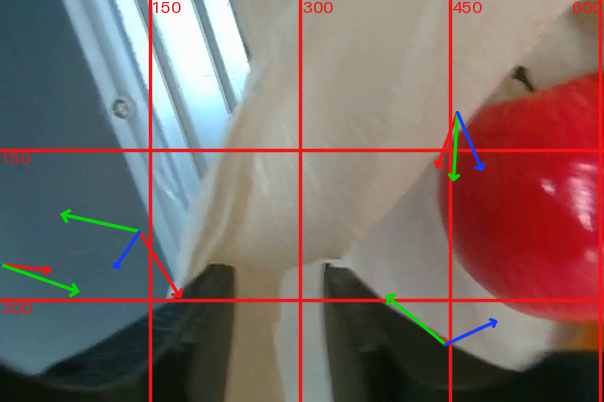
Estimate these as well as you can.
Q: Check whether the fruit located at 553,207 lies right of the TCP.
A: Yes
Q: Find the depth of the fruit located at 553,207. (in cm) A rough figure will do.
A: 14 cm
